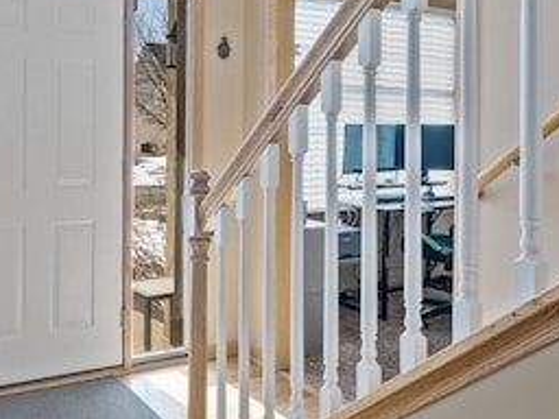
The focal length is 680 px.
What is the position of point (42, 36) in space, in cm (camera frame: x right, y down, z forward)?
(-111, -82, 300)

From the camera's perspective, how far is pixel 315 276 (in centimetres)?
389

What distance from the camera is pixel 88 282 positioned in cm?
326

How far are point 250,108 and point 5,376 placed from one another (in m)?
1.82

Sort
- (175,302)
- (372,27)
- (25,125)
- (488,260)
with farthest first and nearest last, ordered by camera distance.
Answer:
1. (175,302)
2. (25,125)
3. (488,260)
4. (372,27)

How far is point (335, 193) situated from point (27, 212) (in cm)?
210

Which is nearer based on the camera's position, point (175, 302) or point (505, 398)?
point (505, 398)

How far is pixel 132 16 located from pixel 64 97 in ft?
1.81

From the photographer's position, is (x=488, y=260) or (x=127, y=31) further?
(x=127, y=31)

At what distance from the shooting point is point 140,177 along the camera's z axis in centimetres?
341

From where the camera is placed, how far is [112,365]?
11.0 ft

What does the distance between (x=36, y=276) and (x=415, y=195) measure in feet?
7.69

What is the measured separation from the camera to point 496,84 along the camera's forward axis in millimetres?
2459

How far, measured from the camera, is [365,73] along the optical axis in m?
1.29

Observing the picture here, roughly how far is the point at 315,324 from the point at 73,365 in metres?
1.40

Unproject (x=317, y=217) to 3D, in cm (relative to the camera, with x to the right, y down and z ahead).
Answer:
(22, 4, 467)

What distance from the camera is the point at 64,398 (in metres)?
3.03

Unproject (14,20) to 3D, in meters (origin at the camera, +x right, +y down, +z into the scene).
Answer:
(-1.22, -0.87, 2.91)

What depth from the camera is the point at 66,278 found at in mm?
3193

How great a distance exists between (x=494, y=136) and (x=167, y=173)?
166 cm

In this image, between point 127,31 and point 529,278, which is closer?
point 529,278

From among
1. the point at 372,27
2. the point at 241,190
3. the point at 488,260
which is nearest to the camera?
the point at 372,27

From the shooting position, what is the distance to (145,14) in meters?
3.35
